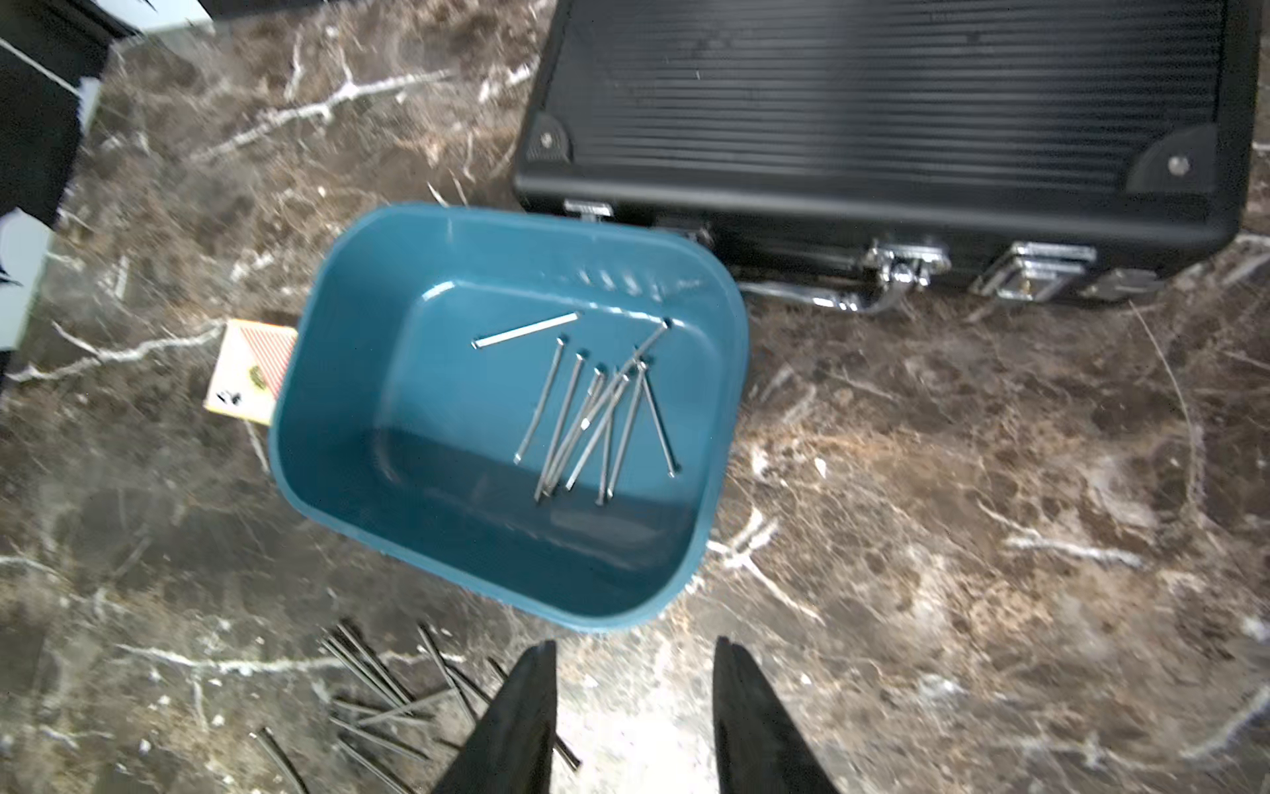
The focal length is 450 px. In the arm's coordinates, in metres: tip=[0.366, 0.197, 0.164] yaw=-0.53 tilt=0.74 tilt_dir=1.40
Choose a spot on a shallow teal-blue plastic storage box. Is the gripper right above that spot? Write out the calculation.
Shallow teal-blue plastic storage box: at (330, 439)
Where the gripper would land: (715, 575)
Gap right in the picture: about -0.221 m
Gap up in the picture: about 0.067 m
Picture right, in the arm's axes = (cos(yaw), sin(yaw)) = (cos(-0.53), sin(-0.53)) = (0.863, -0.506)
Picture up, in the arm's axes = (-sin(yaw), cos(yaw)) = (0.506, 0.863)
Move = gap right * picture right + gap up * picture up = -0.221 * (0.863, -0.506) + 0.067 * (0.506, 0.863) = (-0.157, 0.170) m
New position = tip + move = (0.366, 0.197) + (-0.157, 0.170) = (0.209, 0.367) m
Length of the move = sqrt((-0.157)^2 + 0.170^2) = 0.231 m
Lined up (within 0.02 m)? 0.231 >= 0.02, so no
